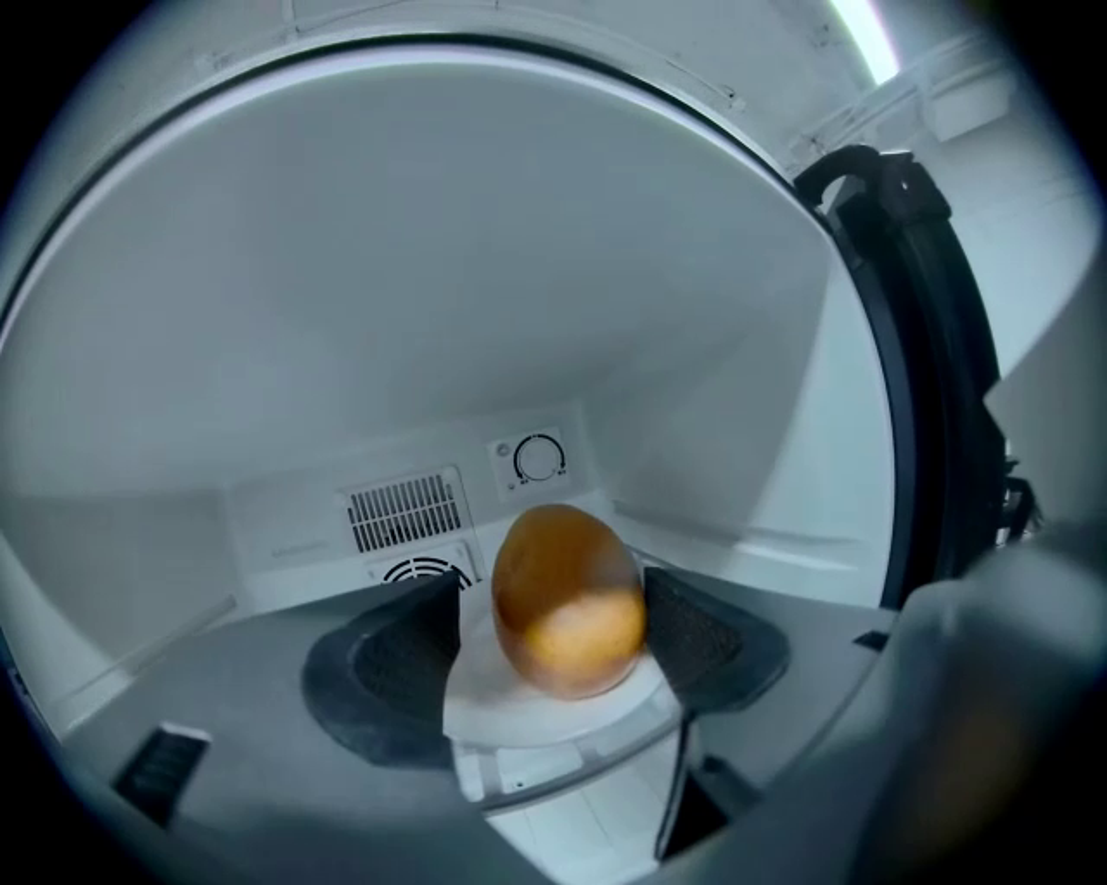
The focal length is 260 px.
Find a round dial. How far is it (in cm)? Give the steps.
Pixel: (540, 458)
Edge pixels: (514, 458), (563, 458)
Apparent size = 563 - 514 = 49 px
Actual size: about 4.3 cm
Distance = focal length * actual size / apparent size = 260 * 4.3 / 49 = 22.8 cm
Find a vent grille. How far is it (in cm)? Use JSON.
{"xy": [417, 509], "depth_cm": 19.2}
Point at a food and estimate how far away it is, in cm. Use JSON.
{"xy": [566, 592], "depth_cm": 6.9}
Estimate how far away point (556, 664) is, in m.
0.063
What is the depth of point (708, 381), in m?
0.113
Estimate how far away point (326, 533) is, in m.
0.164
